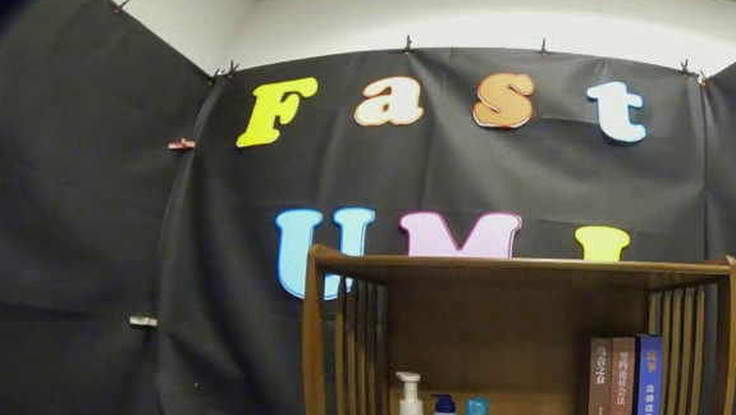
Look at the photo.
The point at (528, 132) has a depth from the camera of 1295 millimetres.
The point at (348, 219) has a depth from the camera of 1306 millimetres.
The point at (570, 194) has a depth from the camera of 1169 millimetres.
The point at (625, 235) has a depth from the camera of 1070 millimetres.
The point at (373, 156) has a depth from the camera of 1391 millimetres.
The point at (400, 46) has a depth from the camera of 1641 millimetres.
